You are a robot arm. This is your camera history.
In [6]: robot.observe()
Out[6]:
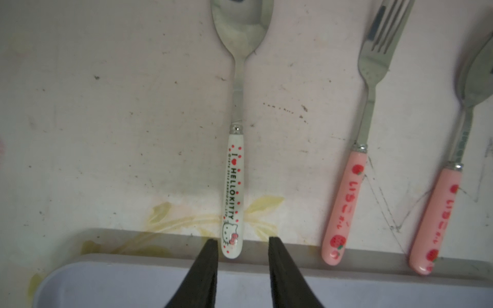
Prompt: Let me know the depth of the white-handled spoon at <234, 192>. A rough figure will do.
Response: approx. 114 millimetres

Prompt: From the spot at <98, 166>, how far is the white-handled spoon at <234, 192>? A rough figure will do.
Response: approx. 92 millimetres

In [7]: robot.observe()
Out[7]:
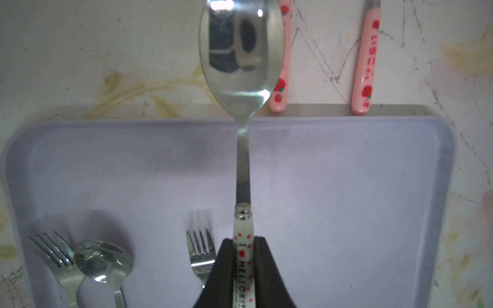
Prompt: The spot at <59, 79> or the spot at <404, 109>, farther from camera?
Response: the spot at <404, 109>

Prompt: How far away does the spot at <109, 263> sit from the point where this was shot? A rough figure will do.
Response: approx. 132 millimetres

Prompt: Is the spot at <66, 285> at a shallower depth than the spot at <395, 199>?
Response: yep

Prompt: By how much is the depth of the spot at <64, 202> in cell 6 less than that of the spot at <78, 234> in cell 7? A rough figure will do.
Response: 27 millimetres

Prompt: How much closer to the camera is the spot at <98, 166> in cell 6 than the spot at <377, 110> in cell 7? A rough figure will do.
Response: 52 millimetres

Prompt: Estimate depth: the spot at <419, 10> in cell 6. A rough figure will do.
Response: approx. 119 millimetres

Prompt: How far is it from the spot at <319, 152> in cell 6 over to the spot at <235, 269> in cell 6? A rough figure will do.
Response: approx. 101 millimetres

